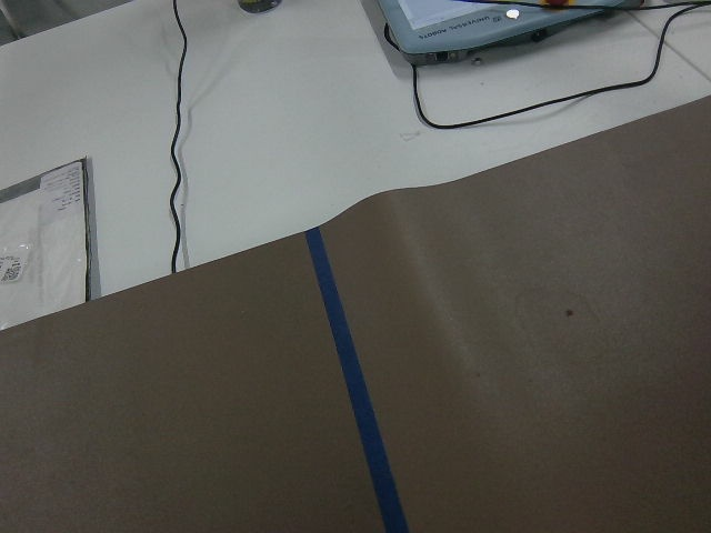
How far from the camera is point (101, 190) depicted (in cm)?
57.8

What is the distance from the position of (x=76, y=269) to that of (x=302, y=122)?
28.2 centimetres

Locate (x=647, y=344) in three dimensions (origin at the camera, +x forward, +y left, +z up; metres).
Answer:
(0.261, -0.147, -0.038)

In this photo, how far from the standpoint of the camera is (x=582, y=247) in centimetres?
30.0

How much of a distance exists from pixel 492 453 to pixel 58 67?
80.6 cm

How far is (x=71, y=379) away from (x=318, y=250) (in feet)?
0.557

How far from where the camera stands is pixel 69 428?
29.6 centimetres

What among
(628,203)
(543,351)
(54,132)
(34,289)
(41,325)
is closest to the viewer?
(543,351)

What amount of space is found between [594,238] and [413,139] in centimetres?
27.1

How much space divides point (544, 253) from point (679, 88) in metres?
0.340

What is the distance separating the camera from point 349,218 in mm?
343

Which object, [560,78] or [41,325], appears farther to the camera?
[560,78]

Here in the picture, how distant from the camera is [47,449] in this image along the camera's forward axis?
0.291 meters

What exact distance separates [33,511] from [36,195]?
0.430m

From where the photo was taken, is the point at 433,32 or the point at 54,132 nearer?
the point at 433,32

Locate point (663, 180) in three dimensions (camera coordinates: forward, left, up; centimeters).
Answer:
(31.6, -18.9, 5.5)

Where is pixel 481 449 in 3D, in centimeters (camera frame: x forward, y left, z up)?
(24.7, -6.0, -8.6)

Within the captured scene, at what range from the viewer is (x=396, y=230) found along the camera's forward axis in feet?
1.083

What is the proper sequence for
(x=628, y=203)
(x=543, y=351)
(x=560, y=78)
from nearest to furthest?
(x=543, y=351) → (x=628, y=203) → (x=560, y=78)

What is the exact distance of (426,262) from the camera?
1.029ft

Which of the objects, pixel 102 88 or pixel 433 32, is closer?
pixel 433 32

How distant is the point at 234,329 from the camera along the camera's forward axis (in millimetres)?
313

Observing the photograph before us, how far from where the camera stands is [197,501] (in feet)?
0.848
